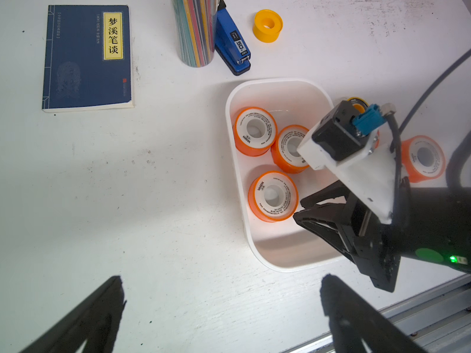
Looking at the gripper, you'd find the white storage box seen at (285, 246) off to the right in this shot.
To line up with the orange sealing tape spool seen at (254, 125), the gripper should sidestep right.
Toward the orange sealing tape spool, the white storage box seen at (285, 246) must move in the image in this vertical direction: up.
